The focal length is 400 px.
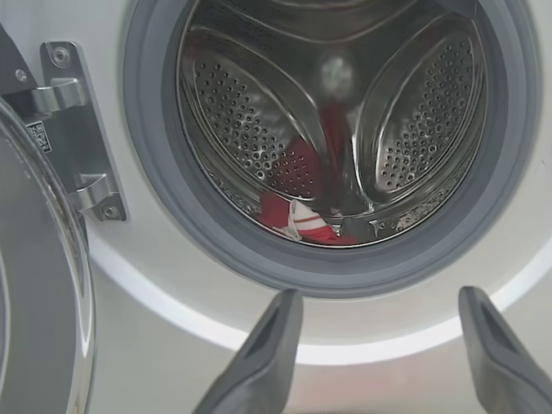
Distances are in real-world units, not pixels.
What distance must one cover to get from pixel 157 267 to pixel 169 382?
0.414 ft

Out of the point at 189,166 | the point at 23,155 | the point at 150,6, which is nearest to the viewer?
the point at 23,155

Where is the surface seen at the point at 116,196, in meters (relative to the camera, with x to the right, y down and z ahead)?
(-0.121, -0.007, 0.349)

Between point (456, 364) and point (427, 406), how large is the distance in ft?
0.227

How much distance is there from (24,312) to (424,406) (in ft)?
1.220

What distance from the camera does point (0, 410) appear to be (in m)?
0.237

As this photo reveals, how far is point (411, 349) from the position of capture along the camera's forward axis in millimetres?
374

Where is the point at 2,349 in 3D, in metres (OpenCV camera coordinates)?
(-0.143, 0.076, 0.242)

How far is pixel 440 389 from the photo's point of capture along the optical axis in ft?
1.283

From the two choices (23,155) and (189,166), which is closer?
(23,155)

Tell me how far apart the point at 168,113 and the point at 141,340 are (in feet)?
0.682

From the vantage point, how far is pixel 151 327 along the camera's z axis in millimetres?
388

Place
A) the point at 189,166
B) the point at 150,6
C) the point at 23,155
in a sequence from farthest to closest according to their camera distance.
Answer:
1. the point at 189,166
2. the point at 150,6
3. the point at 23,155

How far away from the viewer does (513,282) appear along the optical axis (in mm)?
338

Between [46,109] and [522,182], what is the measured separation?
1.141 ft

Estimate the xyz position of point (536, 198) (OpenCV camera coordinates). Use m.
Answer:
(0.221, -0.008, 0.305)

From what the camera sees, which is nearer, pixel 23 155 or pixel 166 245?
pixel 23 155

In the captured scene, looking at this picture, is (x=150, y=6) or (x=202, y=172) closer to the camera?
(x=150, y=6)

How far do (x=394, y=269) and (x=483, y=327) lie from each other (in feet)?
0.944

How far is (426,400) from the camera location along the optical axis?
15.80 inches

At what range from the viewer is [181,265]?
379 millimetres

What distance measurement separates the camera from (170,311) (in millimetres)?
386

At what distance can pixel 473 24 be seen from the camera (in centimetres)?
27.8
